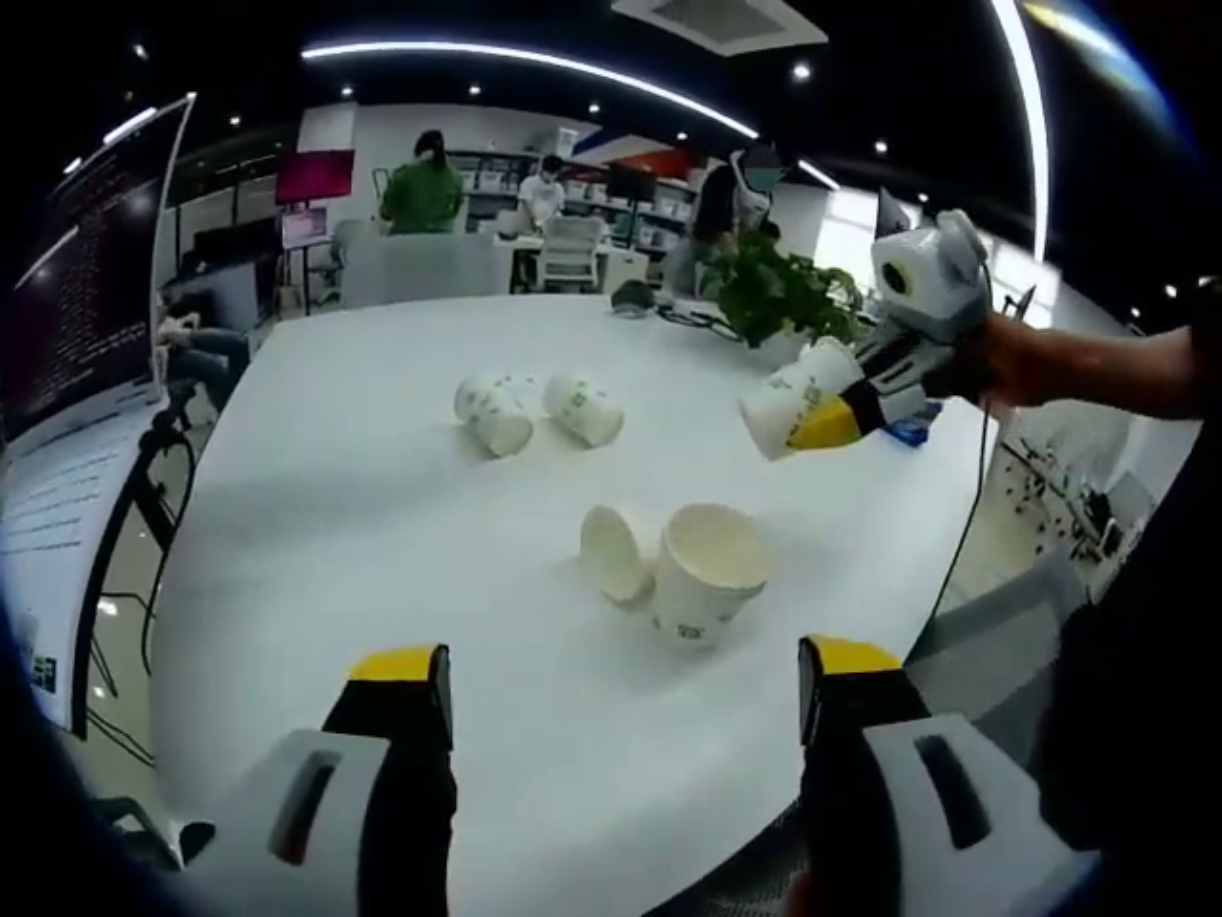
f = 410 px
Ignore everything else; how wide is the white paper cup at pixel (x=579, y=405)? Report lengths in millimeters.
roughly 58 millimeters
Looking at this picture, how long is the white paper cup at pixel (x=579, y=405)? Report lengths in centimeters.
I'd guess 10.5 centimeters.
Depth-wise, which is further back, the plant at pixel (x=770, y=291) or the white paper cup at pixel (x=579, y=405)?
The farther one is the plant.
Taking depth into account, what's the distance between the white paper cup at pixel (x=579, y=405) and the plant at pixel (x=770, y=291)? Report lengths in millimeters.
Roughly 517 millimeters in a straight line.
